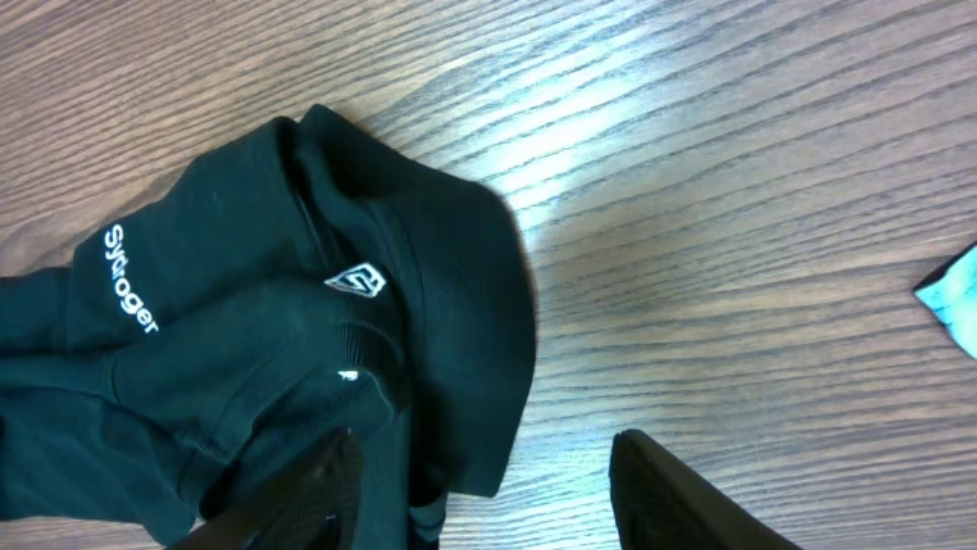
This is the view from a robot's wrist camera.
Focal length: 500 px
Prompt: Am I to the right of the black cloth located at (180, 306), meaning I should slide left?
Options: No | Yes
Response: Yes

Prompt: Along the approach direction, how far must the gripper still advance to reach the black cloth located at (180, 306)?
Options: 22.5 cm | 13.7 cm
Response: 13.7 cm

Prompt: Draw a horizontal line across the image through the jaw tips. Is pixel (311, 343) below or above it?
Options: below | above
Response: above

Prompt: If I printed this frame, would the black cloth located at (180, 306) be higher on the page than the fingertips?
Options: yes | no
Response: yes

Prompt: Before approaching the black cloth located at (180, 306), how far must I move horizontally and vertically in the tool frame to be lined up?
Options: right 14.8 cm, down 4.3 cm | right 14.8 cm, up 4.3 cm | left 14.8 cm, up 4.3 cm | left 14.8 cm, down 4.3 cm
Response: left 14.8 cm, down 4.3 cm

